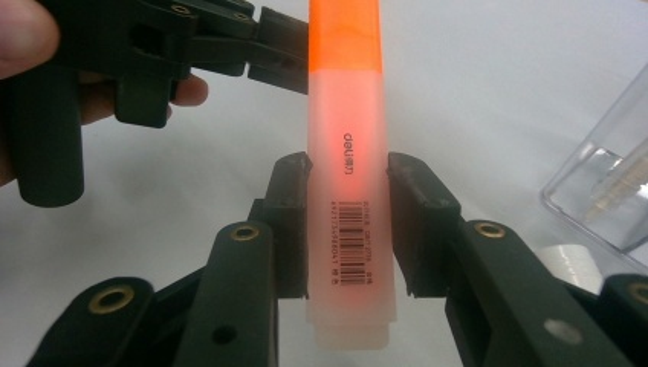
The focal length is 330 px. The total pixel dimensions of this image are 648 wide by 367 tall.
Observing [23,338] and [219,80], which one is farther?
[219,80]

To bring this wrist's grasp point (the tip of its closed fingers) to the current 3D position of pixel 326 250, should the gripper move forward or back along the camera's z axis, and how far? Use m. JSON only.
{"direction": "back", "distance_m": 0.020}

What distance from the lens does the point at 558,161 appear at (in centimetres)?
19.0

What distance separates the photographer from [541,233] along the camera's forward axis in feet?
0.544

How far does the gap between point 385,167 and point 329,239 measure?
0.088 ft

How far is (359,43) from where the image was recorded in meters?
0.102

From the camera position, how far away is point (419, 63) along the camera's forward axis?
0.817ft

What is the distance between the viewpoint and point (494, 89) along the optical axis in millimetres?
228

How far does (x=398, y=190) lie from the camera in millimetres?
90

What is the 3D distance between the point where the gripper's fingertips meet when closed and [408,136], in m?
0.111

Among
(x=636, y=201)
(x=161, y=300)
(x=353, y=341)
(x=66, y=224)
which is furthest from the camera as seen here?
(x=66, y=224)

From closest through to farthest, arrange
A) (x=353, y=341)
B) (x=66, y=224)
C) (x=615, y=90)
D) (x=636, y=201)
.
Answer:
(x=353, y=341)
(x=636, y=201)
(x=66, y=224)
(x=615, y=90)

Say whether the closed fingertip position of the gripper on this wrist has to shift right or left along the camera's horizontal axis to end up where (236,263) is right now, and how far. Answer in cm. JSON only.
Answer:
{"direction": "left", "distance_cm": 2.5}

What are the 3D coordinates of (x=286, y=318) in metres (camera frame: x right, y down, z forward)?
(-0.017, 0.061, 0.150)

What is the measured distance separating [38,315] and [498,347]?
198 millimetres

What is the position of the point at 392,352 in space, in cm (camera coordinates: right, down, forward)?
(2.9, 7.2, 14.0)

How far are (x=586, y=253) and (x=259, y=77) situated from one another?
151mm

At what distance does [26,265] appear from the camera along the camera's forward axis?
173 mm

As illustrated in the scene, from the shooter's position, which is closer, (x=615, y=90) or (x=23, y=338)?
(x=23, y=338)

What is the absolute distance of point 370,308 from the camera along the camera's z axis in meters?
0.089

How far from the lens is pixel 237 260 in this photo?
0.063 metres

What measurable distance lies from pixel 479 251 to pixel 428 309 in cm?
9.5

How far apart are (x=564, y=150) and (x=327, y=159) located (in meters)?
0.172

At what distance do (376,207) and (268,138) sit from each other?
13.5cm

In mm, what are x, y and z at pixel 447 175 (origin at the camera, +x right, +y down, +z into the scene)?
(70, -5, 189)

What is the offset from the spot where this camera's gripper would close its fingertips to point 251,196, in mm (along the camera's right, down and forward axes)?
(-50, 1, 77)
